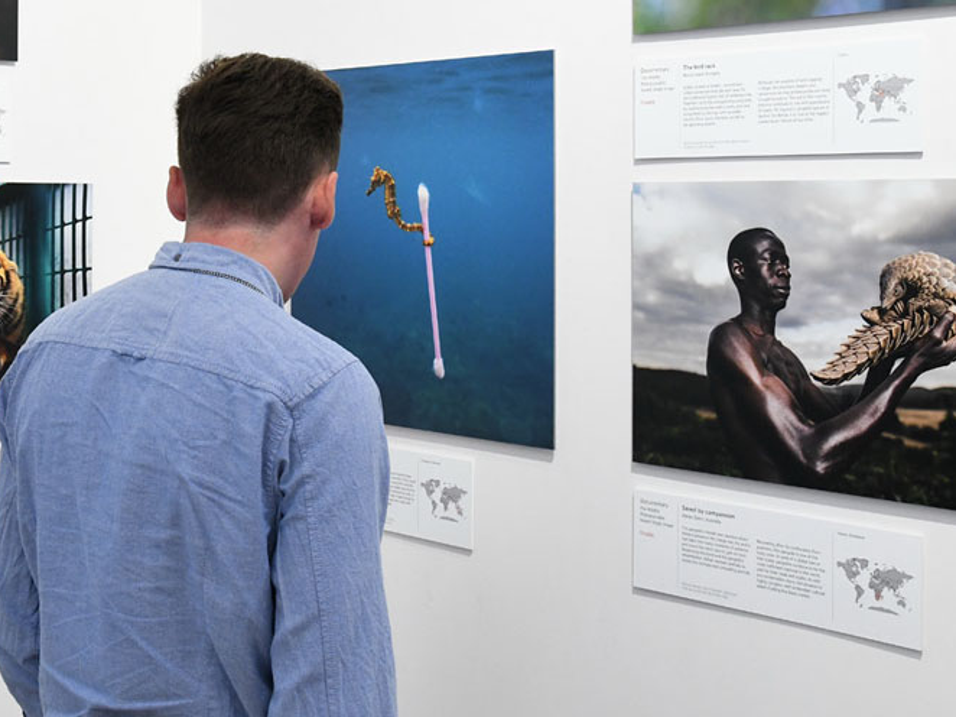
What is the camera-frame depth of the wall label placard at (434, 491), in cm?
256.2
